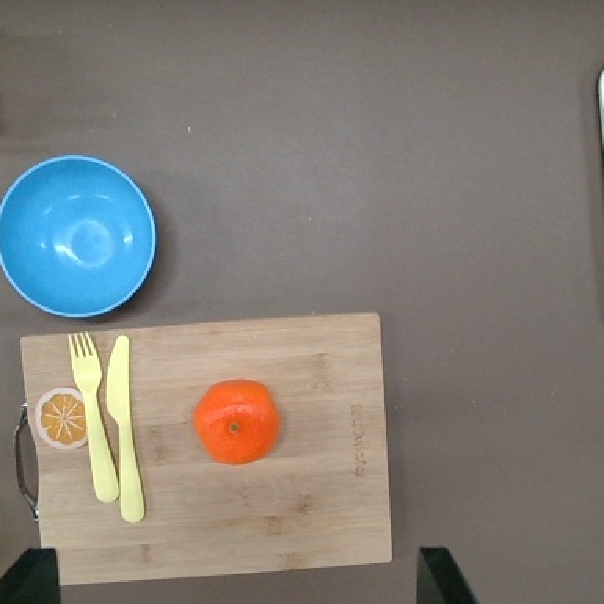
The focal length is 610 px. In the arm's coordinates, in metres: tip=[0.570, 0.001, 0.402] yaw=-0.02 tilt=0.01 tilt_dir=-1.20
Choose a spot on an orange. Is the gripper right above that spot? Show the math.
Orange: pixel (236, 418)
Where the gripper would land: (264, 355)
Gap right in the picture ~ -0.023 m
Gap up in the picture ~ -0.042 m
Picture right, in the arm's axes = (cos(yaw), sin(yaw)) = (cos(-0.02), sin(-0.02)) = (1.000, -0.020)
Picture up, in the arm's axes = (-sin(yaw), cos(yaw)) = (0.020, 1.000)
Move = gap right * picture right + gap up * picture up = -0.023 * (1.000, -0.020) + (-0.042) * (0.020, 1.000) = (-0.024, -0.042) m
Goal = tip + move = (0.570, 0.001) + (-0.024, -0.042) = (0.546, -0.041) m
Distance to move = sqrt((-0.024)**2 + (-0.042)**2) = 0.048 m
Lined up (within 0.02 m)? 0.048 >= 0.02, so no
